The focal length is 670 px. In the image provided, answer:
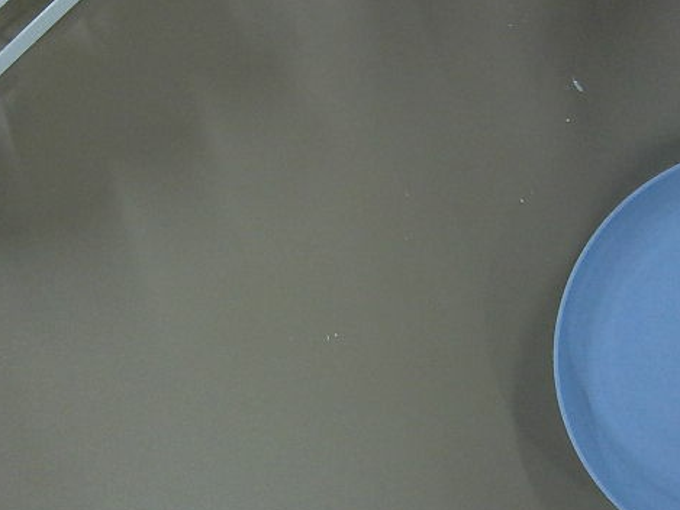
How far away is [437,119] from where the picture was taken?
39.0cm

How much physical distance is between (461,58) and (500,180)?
0.073 meters

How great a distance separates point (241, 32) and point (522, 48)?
6.41 inches

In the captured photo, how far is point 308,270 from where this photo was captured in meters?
0.395

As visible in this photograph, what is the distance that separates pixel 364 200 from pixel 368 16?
4.18 inches

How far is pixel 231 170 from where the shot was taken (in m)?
0.400

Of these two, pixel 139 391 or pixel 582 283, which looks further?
pixel 139 391

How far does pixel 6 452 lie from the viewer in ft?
1.343

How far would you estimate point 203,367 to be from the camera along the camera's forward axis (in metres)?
0.400

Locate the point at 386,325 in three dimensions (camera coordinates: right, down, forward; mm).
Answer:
(27, 41, 390)

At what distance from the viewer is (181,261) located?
0.402 m

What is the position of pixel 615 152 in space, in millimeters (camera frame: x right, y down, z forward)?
(156, -58, 381)

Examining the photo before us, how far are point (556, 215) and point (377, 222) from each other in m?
0.102

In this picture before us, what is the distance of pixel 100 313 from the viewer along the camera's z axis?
1.332 ft

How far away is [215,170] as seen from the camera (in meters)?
0.401

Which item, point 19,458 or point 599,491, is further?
point 19,458

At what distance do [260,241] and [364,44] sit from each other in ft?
0.424

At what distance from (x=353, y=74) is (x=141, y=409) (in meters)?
0.234

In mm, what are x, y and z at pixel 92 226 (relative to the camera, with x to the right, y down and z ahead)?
(-148, -17, 407)

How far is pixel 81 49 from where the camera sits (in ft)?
1.345

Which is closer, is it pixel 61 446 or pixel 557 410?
pixel 557 410
